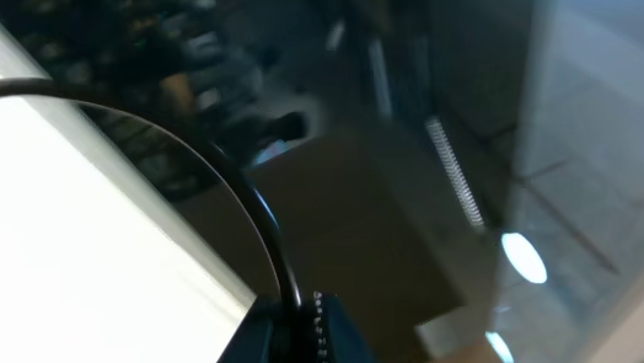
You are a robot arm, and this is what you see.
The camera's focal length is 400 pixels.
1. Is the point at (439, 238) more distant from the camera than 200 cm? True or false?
false
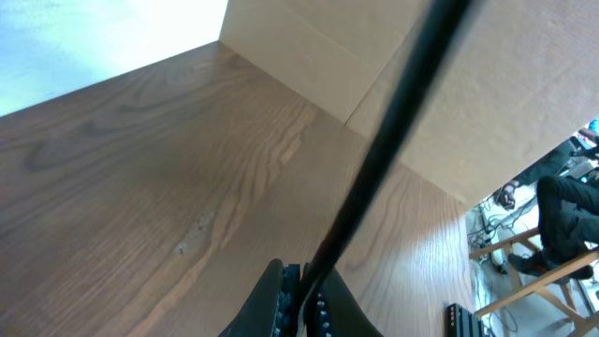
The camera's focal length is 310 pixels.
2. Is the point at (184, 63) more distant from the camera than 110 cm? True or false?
false
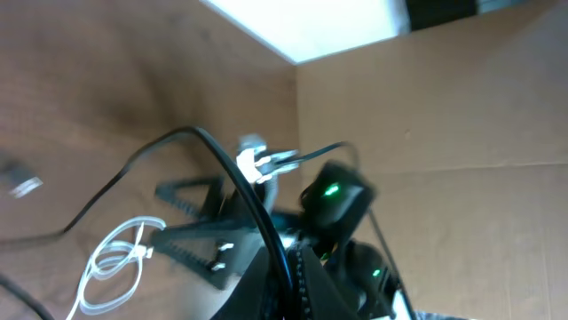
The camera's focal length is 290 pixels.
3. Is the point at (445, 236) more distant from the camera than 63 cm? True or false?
true
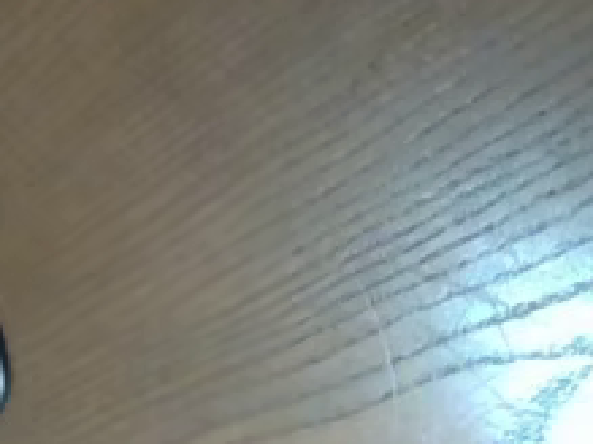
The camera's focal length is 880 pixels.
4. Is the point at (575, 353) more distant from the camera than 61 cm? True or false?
false
